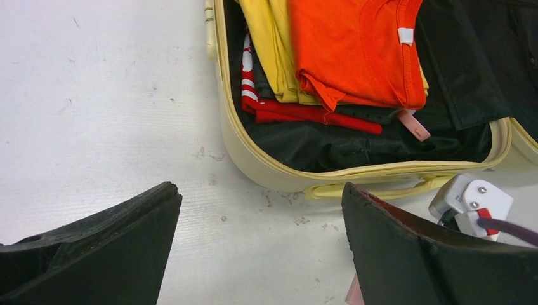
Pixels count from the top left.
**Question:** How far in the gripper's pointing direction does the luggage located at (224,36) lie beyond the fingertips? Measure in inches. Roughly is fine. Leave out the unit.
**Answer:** 7

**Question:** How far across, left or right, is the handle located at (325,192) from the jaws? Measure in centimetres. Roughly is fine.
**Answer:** right: 7

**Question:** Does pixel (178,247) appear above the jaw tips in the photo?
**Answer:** no

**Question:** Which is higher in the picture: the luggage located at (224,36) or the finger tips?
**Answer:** the luggage located at (224,36)

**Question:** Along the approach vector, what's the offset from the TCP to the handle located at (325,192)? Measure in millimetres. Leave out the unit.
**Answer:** 72

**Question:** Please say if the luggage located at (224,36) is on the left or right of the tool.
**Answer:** left

